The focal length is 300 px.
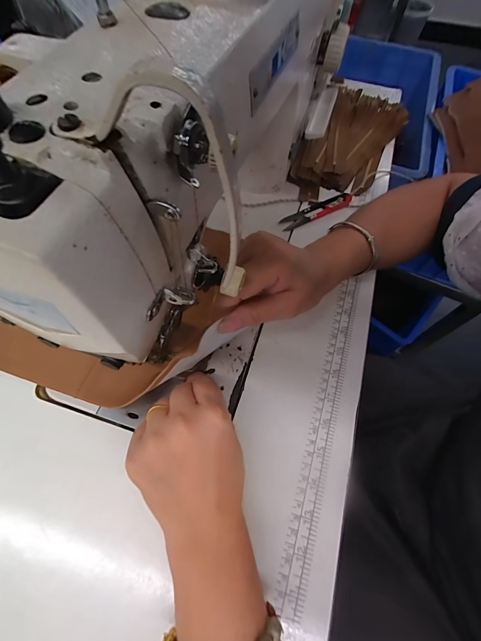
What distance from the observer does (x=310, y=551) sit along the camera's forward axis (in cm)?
23.6

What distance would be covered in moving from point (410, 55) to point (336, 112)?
0.501 m

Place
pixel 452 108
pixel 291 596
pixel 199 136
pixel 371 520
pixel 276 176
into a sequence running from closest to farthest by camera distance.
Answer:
pixel 199 136 → pixel 291 596 → pixel 371 520 → pixel 276 176 → pixel 452 108

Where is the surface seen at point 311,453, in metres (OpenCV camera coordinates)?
(0.063, 0.119, 0.267)

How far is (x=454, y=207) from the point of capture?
31.3cm

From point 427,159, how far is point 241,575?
695 mm

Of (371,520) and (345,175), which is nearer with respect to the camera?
(371,520)

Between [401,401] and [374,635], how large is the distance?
281mm

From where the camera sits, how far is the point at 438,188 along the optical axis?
13.21 inches

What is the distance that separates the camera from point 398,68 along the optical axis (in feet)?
2.465

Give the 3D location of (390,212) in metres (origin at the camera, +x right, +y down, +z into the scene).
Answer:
(0.162, -0.117, 0.324)

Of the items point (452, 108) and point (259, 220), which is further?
point (452, 108)

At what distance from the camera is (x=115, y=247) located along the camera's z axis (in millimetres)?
112

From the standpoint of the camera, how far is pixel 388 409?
45.8 cm

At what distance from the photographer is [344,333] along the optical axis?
1.054 feet

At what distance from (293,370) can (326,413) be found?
0.167 feet

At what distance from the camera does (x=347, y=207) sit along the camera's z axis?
39.8cm

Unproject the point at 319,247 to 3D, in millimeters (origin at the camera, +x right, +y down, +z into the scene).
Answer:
(77, -70, 289)

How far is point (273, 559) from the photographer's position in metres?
0.232

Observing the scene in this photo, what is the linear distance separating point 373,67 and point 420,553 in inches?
38.15

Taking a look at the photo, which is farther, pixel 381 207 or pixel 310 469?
pixel 381 207

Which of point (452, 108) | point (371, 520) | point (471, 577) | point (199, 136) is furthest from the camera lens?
point (452, 108)

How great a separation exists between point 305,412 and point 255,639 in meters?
0.156
